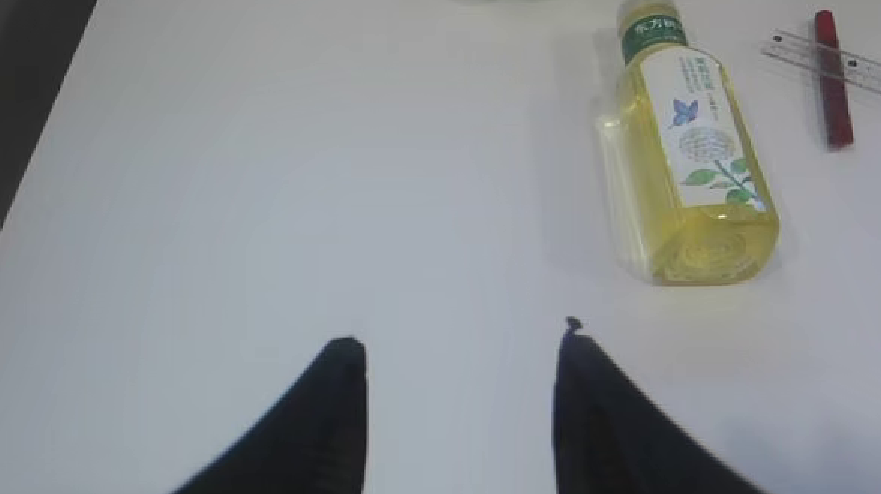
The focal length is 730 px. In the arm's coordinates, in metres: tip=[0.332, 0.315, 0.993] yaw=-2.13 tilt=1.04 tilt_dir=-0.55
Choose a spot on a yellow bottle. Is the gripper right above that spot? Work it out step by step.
Yellow bottle: at (689, 147)
Going straight down, the gripper lands: below the picture
Gap right in the picture ≈ 0.121 m
Gap up in the picture ≈ 0.214 m
Picture right, in the arm's axes = (cos(yaw), sin(yaw)) = (cos(-2.13), sin(-2.13)) = (-0.531, -0.848)
Picture up, in the arm's axes = (-sin(yaw), cos(yaw)) = (0.848, -0.531)
Move = gap right × picture right + gap up × picture up = 0.121 × (-0.531, -0.848) + 0.214 × (0.848, -0.531) = (0.117, -0.216) m
Goal = tip + move = (0.332, 0.315) + (0.117, -0.216) = (0.449, 0.099) m
Distance to move = √(0.117² + (-0.216)²) = 0.246 m
Lined up (within 0.02 m)? 0.246 ≥ 0.02, so no
